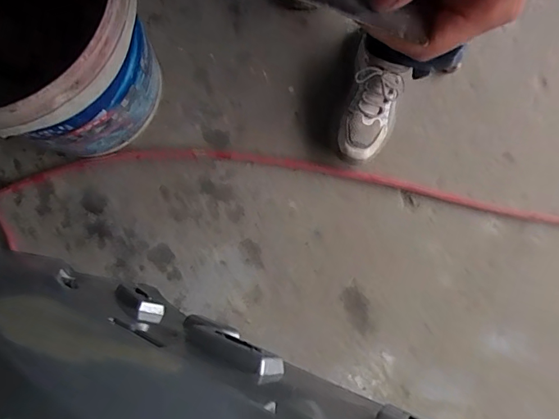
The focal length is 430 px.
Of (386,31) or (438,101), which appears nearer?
(386,31)

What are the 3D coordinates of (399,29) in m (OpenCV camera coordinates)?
(0.062, -0.096, 0.229)

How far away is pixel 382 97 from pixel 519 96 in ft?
0.943

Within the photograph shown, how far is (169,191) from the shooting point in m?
0.779

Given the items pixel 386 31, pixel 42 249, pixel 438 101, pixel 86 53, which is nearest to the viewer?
pixel 386 31

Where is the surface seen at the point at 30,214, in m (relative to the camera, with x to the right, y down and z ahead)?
(-0.455, 0.009, 0.749)

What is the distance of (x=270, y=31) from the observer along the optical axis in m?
0.811

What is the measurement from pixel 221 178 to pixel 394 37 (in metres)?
0.587

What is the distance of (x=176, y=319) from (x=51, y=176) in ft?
1.991

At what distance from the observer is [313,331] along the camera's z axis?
77.2 centimetres

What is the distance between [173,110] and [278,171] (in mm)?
227

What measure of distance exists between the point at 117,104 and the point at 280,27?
15.10 inches

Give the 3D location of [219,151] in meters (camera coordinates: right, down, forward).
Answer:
(-0.114, -0.110, 0.791)

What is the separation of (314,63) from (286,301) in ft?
1.440

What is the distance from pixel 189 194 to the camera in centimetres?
78.1

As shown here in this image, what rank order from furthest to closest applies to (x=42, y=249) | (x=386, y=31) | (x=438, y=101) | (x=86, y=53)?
(x=438, y=101)
(x=42, y=249)
(x=86, y=53)
(x=386, y=31)

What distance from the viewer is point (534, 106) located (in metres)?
0.838

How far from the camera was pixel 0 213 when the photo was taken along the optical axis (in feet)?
2.418

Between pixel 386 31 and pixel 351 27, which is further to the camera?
pixel 351 27

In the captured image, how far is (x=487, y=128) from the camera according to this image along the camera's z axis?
2.698 ft

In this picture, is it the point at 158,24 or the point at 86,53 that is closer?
the point at 86,53

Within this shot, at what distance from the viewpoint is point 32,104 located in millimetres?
432

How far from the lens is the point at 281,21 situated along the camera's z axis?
0.813 metres
